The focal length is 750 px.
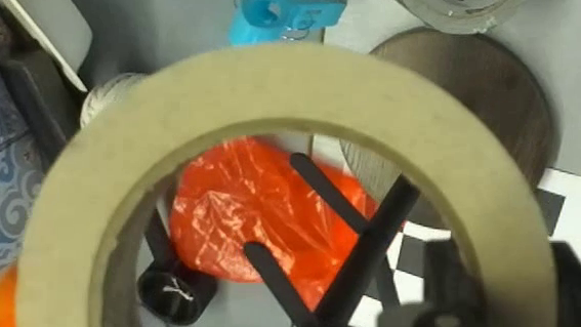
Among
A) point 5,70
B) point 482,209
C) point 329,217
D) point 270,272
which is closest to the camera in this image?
point 482,209

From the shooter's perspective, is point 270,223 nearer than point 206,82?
No

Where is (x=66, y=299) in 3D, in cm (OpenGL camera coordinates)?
(-4.4, -2.7, -15.3)

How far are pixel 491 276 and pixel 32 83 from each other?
1.997 ft

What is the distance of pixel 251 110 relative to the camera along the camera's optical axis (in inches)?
5.89

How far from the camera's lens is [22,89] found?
27.82 inches

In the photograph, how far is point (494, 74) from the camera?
0.554 m

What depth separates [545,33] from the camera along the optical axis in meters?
0.539

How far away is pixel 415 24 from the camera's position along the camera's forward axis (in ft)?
1.894

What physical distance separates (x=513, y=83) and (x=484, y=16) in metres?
0.072

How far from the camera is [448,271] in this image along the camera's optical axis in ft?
0.485

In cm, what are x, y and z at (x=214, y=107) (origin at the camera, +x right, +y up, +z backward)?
(-1.5, 1.1, -15.0)

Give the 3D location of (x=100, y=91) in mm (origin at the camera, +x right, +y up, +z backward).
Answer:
(-159, 60, -654)

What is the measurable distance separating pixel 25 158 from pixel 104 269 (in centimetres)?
65.8

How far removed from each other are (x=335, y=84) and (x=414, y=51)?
1.445 ft

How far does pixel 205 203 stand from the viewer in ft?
2.282

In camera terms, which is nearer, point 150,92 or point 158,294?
point 150,92

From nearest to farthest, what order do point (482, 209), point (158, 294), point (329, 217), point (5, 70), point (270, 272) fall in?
point (482, 209)
point (270, 272)
point (329, 217)
point (5, 70)
point (158, 294)

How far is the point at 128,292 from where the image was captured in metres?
0.166

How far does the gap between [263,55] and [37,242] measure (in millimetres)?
58

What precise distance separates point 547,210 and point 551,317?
48.3 centimetres

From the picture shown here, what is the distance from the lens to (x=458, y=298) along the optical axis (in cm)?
13.5

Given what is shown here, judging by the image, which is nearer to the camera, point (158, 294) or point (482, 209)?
point (482, 209)
